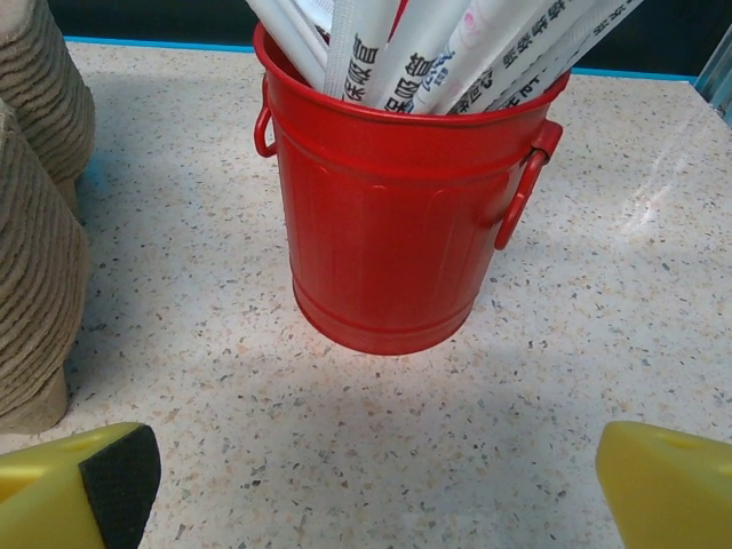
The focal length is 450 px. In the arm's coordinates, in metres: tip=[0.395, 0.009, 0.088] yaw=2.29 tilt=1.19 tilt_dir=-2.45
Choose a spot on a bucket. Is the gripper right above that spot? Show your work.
Bucket: pixel (390, 217)
Going straight down, the gripper lands at: (358, 534)
Offset right in the image ~ 0.005 m
Offset up in the image ~ 0.068 m
Image right, in the arm's axes = (cos(yaw), sin(yaw)) = (cos(2.29), sin(2.29)) = (-0.659, 0.752)
Image up, in the arm's axes = (-sin(yaw), cos(yaw)) = (-0.752, -0.659)
Move = offset right * image right + offset up * image up = 0.005 * (-0.659, 0.752) + 0.068 * (-0.752, -0.659) = (-0.054, -0.041) m
Goal = tip + move = (0.395, 0.009) + (-0.054, -0.041) = (0.341, -0.032) m
Distance to move = sqrt((-0.054)**2 + (-0.041)**2) = 0.068 m
Lined up (within 0.02 m)? 0.068 >= 0.02, so no
